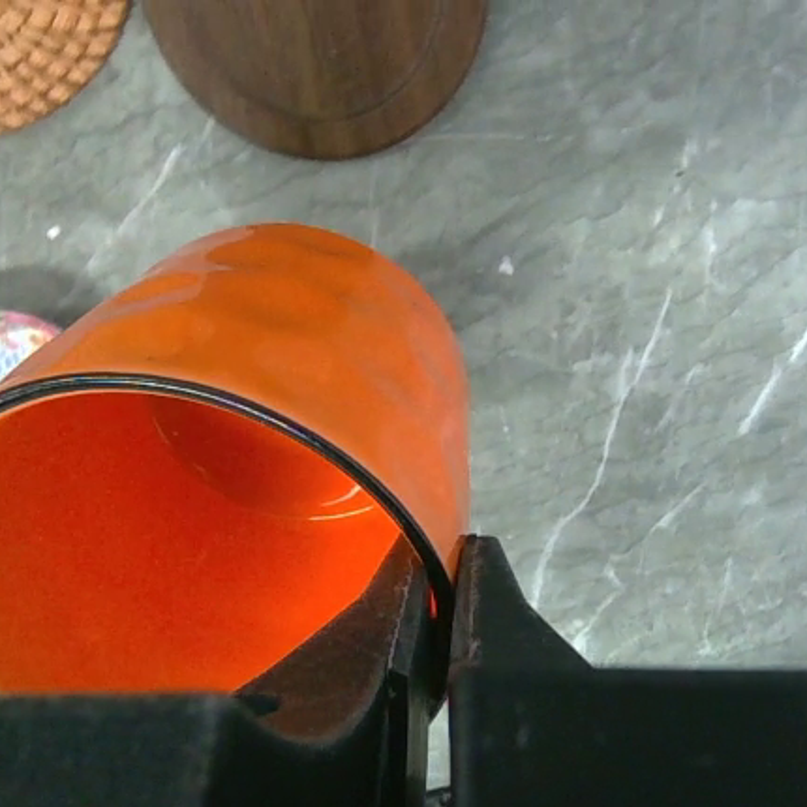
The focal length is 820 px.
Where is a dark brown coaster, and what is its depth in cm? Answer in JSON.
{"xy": [314, 66], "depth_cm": 21.9}
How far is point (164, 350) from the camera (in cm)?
11.4
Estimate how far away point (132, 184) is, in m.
0.235
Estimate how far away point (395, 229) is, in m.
0.243
